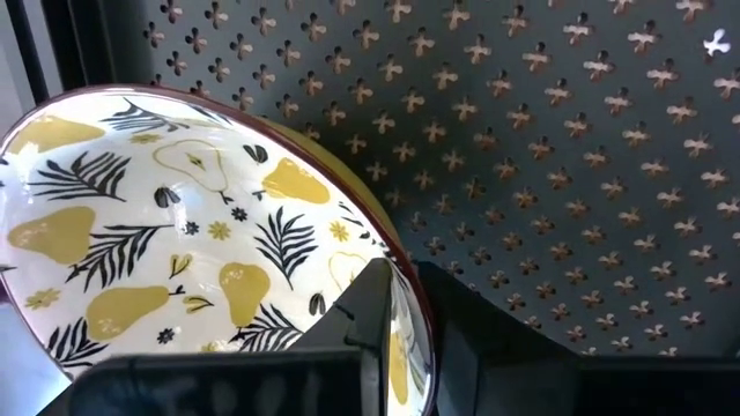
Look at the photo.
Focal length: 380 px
What's the depth to the spot at column 606, row 340? Answer in cm. No need to be exact.
13 cm
Which of these two is further from the camera: the spot at column 522, row 81, the spot at column 467, row 338?
The spot at column 522, row 81
Between the spot at column 572, row 235 and the spot at column 72, row 157, what's closest to the camera?
The spot at column 72, row 157
What's the distance from my viewpoint to the spot at column 507, row 239? Answer in cm. No need to be exact.
13 cm
Depth estimate for the spot at column 602, row 313, please. Answer in cm. No need to be exact.
13 cm
Give an estimate of the distance between the spot at column 572, row 235 and the spot at column 507, row 239. Answer in cm. No need to be exact.
2 cm
